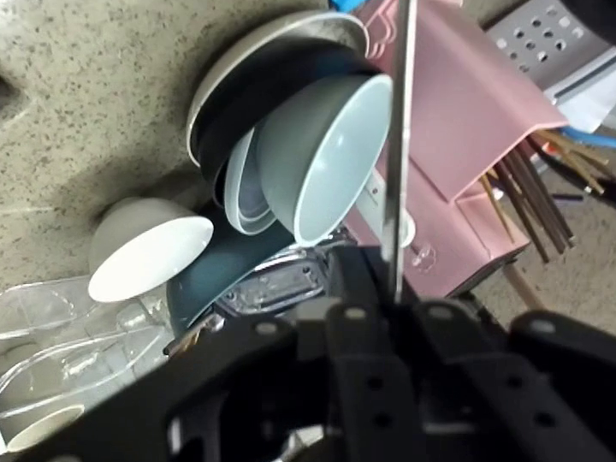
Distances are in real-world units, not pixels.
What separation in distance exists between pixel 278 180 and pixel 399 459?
393 millimetres

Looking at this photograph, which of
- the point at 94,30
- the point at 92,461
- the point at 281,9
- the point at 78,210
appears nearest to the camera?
the point at 92,461

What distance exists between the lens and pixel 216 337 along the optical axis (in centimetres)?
11.7

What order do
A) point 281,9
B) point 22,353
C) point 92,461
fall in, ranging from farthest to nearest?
point 22,353 → point 281,9 → point 92,461

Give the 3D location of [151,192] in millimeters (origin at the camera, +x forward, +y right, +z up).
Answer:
(585, -149, 37)

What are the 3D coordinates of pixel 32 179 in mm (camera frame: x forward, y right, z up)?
(459, -209, 39)

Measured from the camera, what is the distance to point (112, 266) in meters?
0.525

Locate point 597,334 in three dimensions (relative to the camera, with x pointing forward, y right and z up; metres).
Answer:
(0.126, 0.055, -0.020)

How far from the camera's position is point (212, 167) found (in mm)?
468

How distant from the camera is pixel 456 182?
0.546 m

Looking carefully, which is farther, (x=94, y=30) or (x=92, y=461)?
(x=94, y=30)

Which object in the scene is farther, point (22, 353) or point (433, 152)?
point (22, 353)

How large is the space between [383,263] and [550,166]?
1.498ft

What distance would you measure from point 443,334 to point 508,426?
0.034m

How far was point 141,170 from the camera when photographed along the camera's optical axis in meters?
0.543

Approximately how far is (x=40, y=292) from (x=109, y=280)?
0.118m

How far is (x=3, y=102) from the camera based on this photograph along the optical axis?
1.277 ft

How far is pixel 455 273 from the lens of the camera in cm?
55.7

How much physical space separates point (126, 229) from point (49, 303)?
18.8 cm

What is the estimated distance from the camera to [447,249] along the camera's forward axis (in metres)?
0.556

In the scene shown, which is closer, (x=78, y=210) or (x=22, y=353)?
(x=78, y=210)

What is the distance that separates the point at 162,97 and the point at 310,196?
145mm

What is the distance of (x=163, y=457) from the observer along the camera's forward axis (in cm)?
8.8
